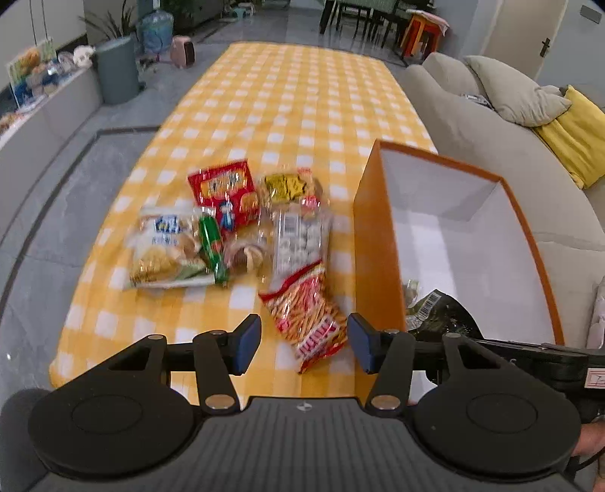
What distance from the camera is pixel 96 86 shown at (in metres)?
1.095

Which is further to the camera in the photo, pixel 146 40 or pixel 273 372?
pixel 146 40

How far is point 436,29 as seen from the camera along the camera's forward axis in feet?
5.906

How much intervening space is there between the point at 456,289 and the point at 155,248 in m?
0.380

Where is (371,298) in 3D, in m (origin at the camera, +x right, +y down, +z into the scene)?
(0.065, 0.043, 0.266)

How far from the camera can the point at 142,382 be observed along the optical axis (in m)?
0.061

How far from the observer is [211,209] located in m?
0.331

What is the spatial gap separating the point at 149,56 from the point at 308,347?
98.61 inches

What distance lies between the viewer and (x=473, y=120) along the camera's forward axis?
0.726 metres

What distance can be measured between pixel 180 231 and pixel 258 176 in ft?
0.434

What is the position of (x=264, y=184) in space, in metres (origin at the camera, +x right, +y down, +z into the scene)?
(-0.051, -0.090, 0.362)

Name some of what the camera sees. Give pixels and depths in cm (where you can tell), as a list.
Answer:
- grey sofa (491, 125): 72.0 cm
- green tube (212, 246): 30.3 cm
- yellow cushion (574, 139)
- grey bin (117, 72): 107.1 cm
- orange box (373, 242): 28.6 cm
- yellow checked tablecloth (287, 94): 58.1 cm

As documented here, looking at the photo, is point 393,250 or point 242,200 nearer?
point 393,250

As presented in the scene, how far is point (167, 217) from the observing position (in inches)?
12.32

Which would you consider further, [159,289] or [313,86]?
[313,86]

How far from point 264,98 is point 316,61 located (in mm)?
356

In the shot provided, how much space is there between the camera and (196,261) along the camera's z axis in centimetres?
29.0

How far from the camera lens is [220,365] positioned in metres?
0.077
